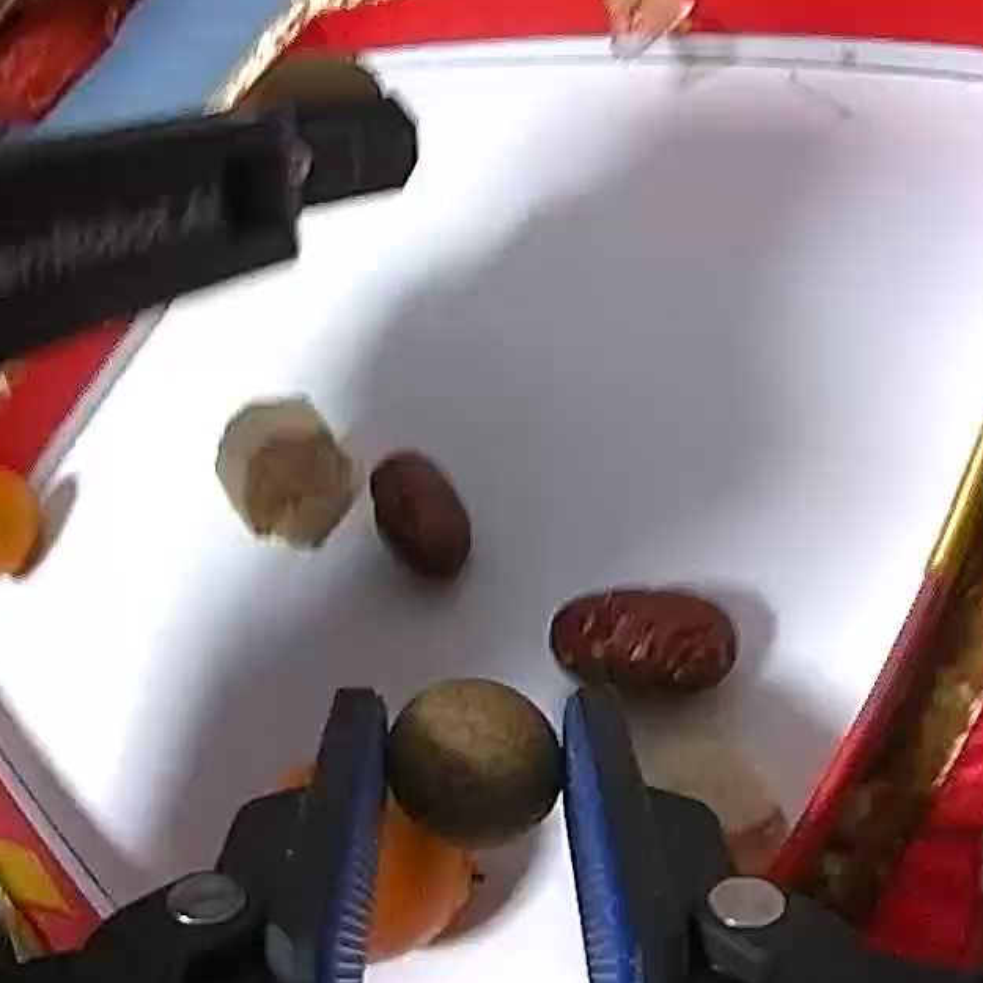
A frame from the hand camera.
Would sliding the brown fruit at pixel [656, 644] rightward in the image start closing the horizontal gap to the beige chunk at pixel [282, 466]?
no
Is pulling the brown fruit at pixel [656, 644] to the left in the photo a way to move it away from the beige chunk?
no
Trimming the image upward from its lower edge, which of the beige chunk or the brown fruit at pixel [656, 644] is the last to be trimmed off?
the beige chunk
